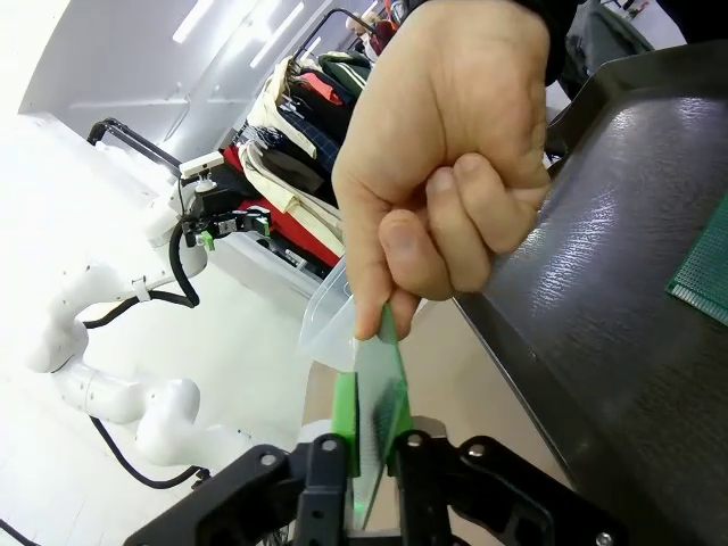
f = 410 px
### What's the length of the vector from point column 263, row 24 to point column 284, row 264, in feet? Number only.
10.8

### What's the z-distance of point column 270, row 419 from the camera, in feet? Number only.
6.7

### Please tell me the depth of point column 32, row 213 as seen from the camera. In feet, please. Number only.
5.4

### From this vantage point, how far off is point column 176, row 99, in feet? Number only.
11.1

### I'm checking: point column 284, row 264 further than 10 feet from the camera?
no

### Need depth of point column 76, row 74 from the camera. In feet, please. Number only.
5.5

